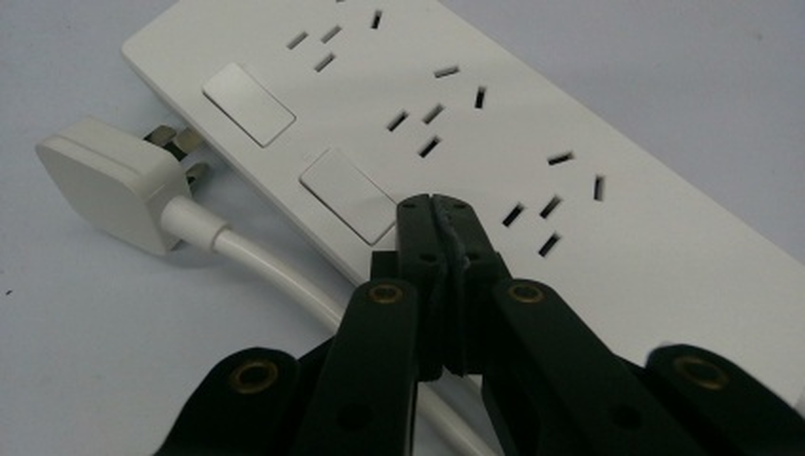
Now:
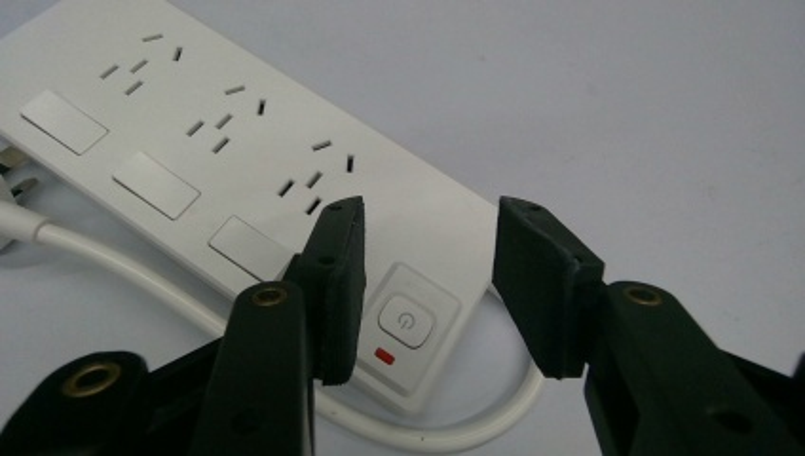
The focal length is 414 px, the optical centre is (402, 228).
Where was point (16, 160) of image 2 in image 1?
[192, 144]
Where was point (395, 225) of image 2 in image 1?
[664, 286]
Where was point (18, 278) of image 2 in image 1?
[187, 280]
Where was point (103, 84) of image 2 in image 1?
[290, 56]
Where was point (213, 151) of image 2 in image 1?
[420, 154]
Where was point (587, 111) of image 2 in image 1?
out of view
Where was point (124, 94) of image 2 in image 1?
[314, 70]
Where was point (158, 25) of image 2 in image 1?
out of view
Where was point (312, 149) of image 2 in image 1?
[548, 162]
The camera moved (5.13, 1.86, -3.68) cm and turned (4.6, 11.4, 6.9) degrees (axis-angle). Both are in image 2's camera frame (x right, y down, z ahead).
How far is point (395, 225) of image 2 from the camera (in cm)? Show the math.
In image 1: (664, 286)
Lens distortion: small
Without the rotation = (664, 286) rotated by (-4.6, -11.4, -6.9) degrees = (569, 288)
Shift in x = 569 - 395 = 174 px
Pixels from centre = 569 - 402 = 167 px
Depth = (focal length · move right - pixels from centre · move ahead) / shift = (414 · 5.13 - 167 · (-3.68)) / 174 = (2123.82 - (-614.56)) / 174 = 2738.38 / 174 = 15.7 cm
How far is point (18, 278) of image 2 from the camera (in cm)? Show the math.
In image 1: (187, 280)
Lens distortion: small
Without the rotation = (187, 280) rotated by (-4.6, -11.4, -6.9) degrees = (75, 359)
Shift in y = 359 - 278 = 81 px
Pixels from centre = 359 - 228 = 131 px
Depth = (focal length · move down - pixels from centre · move ahead) / shift = (414 · 1.86 - 131 · (-3.68)) / 81 = (770.04 - (-482.08)) / 81 = 1252.12 / 81 = 15.5 cm
